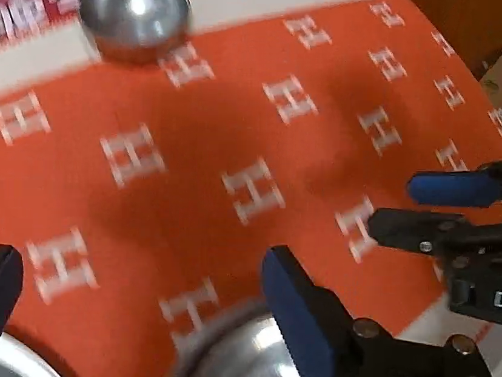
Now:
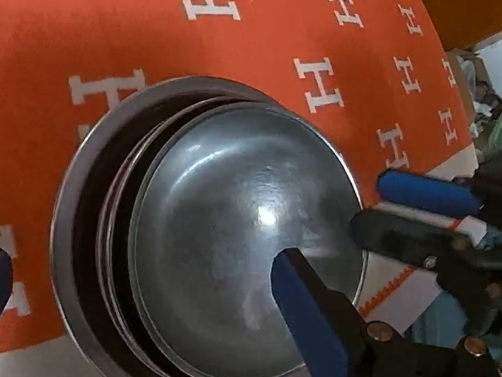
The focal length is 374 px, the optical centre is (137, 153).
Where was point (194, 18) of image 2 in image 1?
[246, 222]
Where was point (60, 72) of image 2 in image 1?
[153, 302]
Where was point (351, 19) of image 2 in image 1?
[389, 139]
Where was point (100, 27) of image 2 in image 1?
[175, 257]
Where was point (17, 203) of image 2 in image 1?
out of view
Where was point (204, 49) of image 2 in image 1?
[259, 246]
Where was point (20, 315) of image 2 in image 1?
out of view
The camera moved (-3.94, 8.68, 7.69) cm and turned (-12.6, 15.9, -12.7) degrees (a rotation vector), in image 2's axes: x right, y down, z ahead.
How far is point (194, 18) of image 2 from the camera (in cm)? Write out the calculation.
In image 1: (246, 222)
Lens distortion: too large to triangulate
Depth ≈ 23.5 cm
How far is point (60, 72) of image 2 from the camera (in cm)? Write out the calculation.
In image 1: (153, 302)
Lens distortion: too large to triangulate
Depth ≈ 19.4 cm
